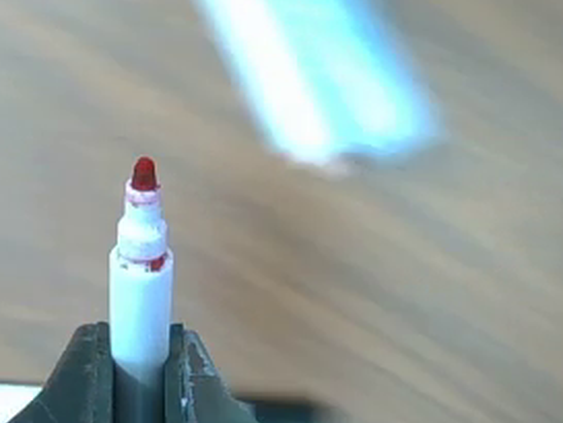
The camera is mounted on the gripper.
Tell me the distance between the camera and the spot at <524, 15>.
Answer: 0.254 m
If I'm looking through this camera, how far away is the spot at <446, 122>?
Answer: 0.256 m
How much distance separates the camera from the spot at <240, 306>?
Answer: 0.258 m
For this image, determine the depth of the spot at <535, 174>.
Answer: 0.257 m
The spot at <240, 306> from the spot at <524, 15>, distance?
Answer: 0.121 m
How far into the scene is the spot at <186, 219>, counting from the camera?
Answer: 0.257 m
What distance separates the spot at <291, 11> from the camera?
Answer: 0.239 m
